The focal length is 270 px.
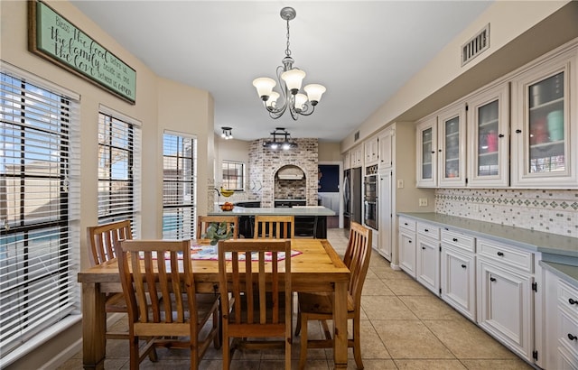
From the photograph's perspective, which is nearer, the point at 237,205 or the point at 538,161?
the point at 538,161

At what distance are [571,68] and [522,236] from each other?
4.02 ft

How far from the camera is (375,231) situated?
4988 mm

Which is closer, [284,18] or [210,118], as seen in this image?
[284,18]

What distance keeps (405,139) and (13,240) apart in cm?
430

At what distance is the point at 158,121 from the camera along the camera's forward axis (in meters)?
3.33

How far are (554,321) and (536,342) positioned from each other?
25 cm

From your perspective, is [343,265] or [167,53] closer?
[343,265]

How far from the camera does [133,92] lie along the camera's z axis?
2.79 metres

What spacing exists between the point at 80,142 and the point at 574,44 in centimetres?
361

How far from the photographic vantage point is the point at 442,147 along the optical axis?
3.33 meters

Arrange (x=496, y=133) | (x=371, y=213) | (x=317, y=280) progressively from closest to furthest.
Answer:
1. (x=317, y=280)
2. (x=496, y=133)
3. (x=371, y=213)

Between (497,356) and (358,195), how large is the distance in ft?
14.1

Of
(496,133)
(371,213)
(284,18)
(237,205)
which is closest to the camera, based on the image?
(284,18)

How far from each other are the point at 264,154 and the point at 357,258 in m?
5.62

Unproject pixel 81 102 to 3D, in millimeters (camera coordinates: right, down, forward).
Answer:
(-1641, -654, 2117)

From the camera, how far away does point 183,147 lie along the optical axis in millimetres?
3578

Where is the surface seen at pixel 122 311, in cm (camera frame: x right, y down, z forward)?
(-112, 85, 179)

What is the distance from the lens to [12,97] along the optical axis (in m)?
1.64

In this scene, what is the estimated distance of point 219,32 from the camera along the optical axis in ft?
7.61

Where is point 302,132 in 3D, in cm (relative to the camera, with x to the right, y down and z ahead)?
(32, -129, 655)

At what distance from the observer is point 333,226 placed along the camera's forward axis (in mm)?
7879

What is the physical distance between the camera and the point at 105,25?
2.25 metres
